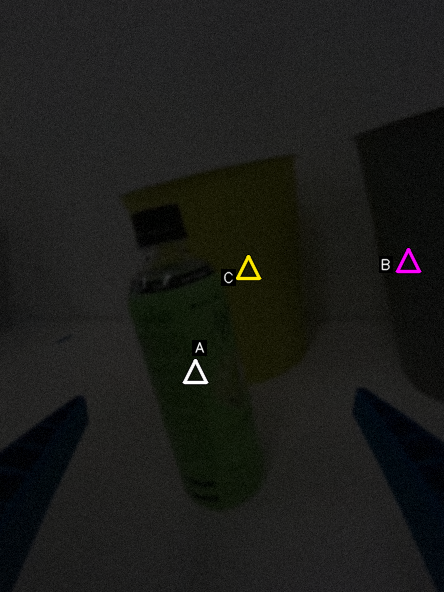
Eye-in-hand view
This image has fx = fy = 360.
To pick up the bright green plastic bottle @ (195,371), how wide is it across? 6 cm
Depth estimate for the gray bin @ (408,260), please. 28 cm
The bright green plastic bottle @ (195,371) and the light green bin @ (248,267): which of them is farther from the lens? the light green bin
